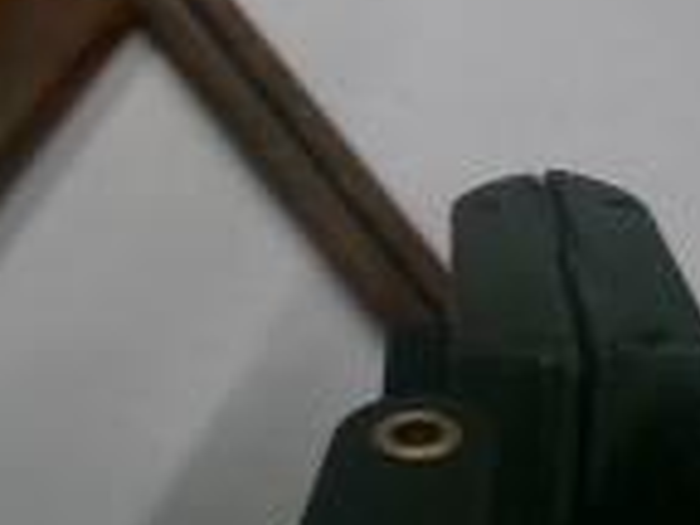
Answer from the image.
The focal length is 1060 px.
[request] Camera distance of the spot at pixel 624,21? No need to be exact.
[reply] 173mm.
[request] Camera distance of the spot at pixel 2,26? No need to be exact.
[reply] 147mm.
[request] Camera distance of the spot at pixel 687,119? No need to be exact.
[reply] 164mm.
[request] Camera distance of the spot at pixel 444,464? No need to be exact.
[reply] 67mm.
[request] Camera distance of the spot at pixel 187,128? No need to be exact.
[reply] 154mm.
